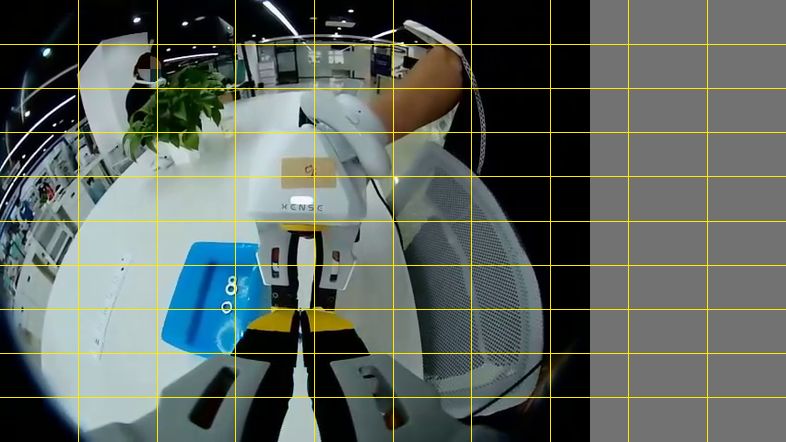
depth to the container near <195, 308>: 25.0 cm
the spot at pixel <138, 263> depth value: 31.6 cm
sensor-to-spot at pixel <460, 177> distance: 22.7 cm
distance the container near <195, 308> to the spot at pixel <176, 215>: 26.2 cm
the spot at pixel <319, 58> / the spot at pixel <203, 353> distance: 681.1 cm
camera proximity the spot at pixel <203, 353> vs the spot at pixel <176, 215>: the spot at pixel <203, 353>
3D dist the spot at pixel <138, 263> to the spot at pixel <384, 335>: 48.7 cm
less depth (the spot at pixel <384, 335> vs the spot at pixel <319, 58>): the spot at pixel <384, 335>
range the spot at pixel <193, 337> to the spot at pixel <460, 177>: 48.1 cm
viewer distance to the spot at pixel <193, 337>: 21.8 cm
